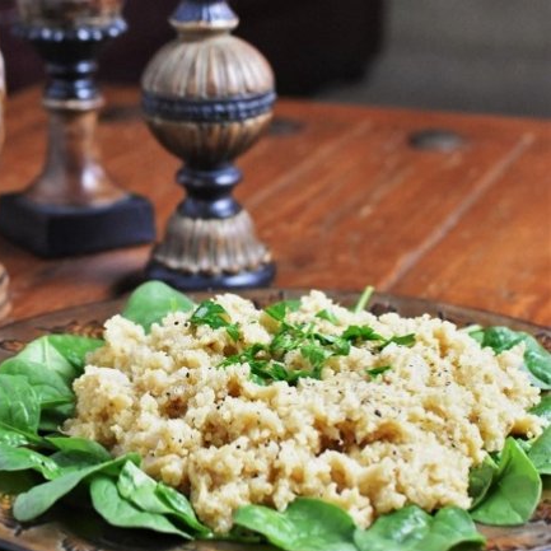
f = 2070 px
Which is nearest the camera out of the black square base at (75, 225) and the cooked quinoa?
A) the cooked quinoa B) the black square base
A) the cooked quinoa
For this image, determine the depth of the chopped parsley garnish at (294, 344).
A) 31.1 inches B) 107.8 inches C) 47.1 inches D) 71.2 inches
A) 31.1 inches
Can you tell how far the surface at (542, 454) is from the camera?
A) 16.4 inches B) 53.6 inches C) 29.7 inches
C) 29.7 inches
Estimate depth: the surface at (224, 485).
A) 7.6 inches B) 54.6 inches C) 28.3 inches D) 14.6 inches
C) 28.3 inches
The fresh spinach leaf at (415, 537): more than 10 inches from the lens or not?
A) No B) Yes
B) Yes
What's the depth of the surface at (85, 457) in this frame?
A) 51.8 inches B) 29.9 inches
B) 29.9 inches
